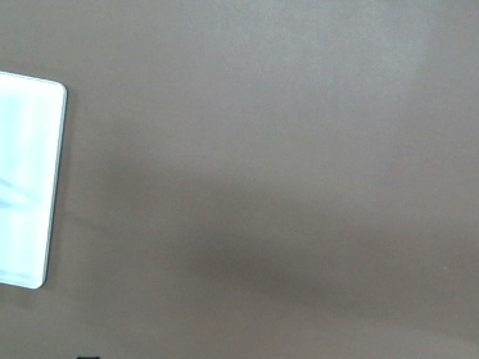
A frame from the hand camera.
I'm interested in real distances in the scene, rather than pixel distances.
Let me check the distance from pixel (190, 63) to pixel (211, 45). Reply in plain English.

In the real scene, pixel (190, 63) and pixel (211, 45) are separated by 1 inch, point to point.

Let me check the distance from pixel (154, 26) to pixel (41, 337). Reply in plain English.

In the real scene, pixel (154, 26) and pixel (41, 337) are separated by 15 inches, point to point.

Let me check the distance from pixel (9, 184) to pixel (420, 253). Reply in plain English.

In the real scene, pixel (9, 184) and pixel (420, 253) are separated by 18 inches, point to point.

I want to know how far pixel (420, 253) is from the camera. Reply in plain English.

By my estimate, pixel (420, 253) is 21 inches from the camera.

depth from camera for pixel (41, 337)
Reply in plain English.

The camera sees pixel (41, 337) at a depth of 24 inches.

